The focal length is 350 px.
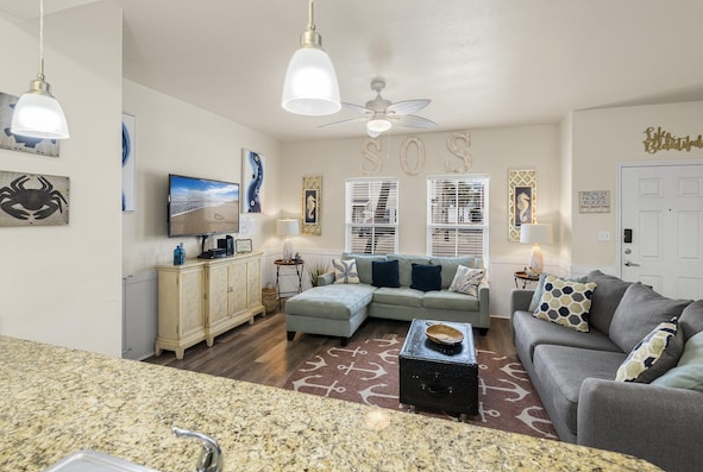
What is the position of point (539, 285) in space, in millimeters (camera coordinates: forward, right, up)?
(3466, 1841, -489)

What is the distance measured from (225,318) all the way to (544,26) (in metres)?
3.99

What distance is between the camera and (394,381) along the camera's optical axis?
299cm

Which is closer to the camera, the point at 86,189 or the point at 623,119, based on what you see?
the point at 86,189

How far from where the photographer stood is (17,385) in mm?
1081

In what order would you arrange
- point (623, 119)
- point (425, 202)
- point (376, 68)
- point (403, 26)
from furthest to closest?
point (425, 202) → point (623, 119) → point (376, 68) → point (403, 26)

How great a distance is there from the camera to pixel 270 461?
75cm

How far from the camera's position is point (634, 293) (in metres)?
2.63

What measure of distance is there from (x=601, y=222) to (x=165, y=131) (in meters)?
5.00

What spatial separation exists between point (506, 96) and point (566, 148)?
1274 millimetres

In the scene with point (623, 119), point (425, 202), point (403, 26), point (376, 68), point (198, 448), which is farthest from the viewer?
point (425, 202)

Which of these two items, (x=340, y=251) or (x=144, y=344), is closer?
(x=144, y=344)

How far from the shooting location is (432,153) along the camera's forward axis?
17.3ft

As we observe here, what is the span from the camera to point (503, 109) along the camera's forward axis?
4155 mm

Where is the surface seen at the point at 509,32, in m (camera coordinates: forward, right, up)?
(2.43, 1.09, 1.40)

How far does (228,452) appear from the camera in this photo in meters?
0.78

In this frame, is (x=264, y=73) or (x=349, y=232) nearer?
(x=264, y=73)

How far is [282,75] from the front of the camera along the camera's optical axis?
318cm

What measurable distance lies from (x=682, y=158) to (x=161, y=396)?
17.0 ft

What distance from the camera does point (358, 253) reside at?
5622 millimetres

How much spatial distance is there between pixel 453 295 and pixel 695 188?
281 centimetres

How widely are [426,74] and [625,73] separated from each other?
5.67ft

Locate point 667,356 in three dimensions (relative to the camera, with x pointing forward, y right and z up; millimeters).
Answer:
(1774, 1583, -601)
